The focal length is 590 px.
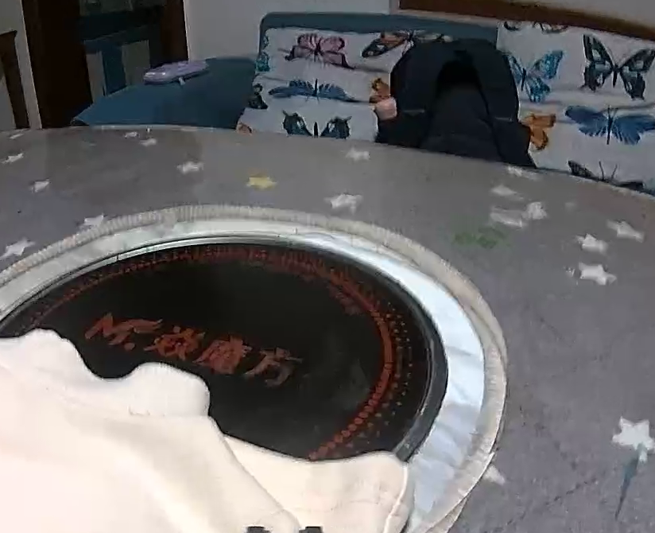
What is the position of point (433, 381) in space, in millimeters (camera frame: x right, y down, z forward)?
(46, 48, 249)

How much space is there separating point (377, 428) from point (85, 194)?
0.340 m

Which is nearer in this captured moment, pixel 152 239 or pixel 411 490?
pixel 411 490

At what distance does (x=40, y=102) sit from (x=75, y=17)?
18.95 inches

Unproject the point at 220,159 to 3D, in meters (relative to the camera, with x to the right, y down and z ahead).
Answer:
(-0.092, -0.096, 0.513)

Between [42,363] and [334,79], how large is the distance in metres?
1.628

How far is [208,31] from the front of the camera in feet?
6.946

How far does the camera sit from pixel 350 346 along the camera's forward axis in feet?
0.895

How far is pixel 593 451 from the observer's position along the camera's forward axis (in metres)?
0.205

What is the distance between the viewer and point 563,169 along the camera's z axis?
5.030ft

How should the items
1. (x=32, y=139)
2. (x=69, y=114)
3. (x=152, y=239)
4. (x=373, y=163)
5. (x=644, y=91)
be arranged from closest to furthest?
(x=152, y=239) < (x=373, y=163) < (x=32, y=139) < (x=644, y=91) < (x=69, y=114)

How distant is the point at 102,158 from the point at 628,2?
222.3cm

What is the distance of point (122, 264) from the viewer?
1.150 ft

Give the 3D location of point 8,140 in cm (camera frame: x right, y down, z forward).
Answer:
(-39.6, -18.0, 66.7)

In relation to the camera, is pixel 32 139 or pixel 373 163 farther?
pixel 32 139

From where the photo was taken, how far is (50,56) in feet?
8.113

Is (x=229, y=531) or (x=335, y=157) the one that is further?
(x=335, y=157)

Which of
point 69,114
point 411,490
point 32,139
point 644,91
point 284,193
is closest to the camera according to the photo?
point 411,490

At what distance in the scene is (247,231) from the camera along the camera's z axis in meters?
0.379

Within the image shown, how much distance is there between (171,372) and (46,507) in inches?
3.45

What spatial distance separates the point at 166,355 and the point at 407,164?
11.74 inches

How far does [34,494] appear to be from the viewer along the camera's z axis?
5.86 inches

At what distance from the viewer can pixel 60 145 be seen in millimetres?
610
